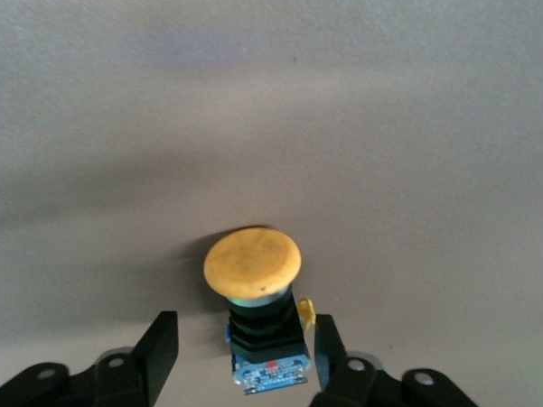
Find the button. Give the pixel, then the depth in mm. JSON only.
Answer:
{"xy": [260, 311], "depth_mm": 137}

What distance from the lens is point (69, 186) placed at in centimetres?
13.1

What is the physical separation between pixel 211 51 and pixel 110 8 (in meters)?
0.032

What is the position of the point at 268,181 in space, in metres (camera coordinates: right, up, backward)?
(-0.001, 0.009, -0.143)

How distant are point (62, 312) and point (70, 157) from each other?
0.078m

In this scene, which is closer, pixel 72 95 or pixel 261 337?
pixel 72 95

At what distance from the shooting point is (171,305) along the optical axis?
166mm

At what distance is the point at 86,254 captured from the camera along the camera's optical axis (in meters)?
0.146

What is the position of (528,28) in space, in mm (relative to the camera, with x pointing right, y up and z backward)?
(94, 64, -130)

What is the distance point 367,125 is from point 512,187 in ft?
0.270

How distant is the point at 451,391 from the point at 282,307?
0.065 meters

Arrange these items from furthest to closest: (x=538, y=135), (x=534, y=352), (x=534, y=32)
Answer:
1. (x=534, y=352)
2. (x=538, y=135)
3. (x=534, y=32)

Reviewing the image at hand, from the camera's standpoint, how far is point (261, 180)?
14.2cm

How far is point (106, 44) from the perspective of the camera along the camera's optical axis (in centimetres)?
11.1

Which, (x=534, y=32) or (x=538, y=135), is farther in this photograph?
(x=538, y=135)

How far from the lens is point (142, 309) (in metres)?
0.164

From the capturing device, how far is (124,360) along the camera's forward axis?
0.112 metres

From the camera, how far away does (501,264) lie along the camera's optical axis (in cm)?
18.7
